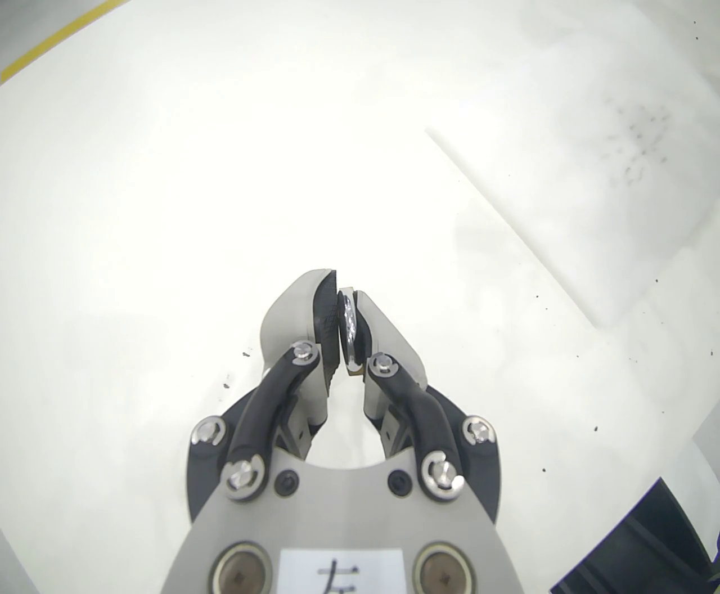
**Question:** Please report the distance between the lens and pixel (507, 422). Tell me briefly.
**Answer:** That's 17.6 centimeters.

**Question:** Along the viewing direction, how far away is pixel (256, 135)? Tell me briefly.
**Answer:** 19.4 centimeters, roughly.

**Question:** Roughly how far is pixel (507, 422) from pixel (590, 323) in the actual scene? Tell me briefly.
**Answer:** They're about 9.4 centimeters apart.

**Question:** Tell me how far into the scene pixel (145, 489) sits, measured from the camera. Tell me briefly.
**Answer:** Maybe 16.3 centimeters.

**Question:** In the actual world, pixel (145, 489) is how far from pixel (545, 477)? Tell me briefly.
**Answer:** I get 26.6 centimeters.

